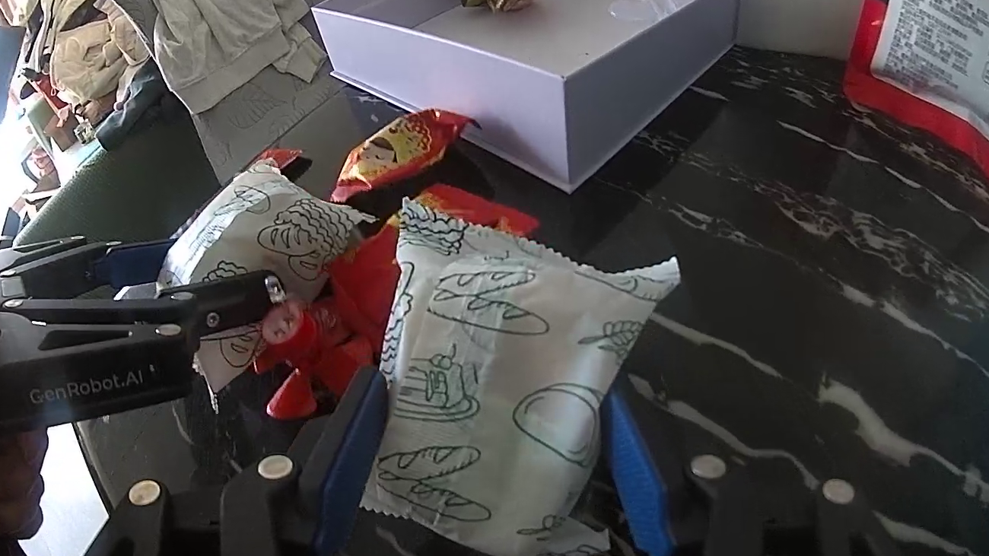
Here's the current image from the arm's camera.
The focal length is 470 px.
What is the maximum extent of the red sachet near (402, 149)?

7.2 centimeters

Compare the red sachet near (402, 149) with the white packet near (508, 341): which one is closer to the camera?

The white packet

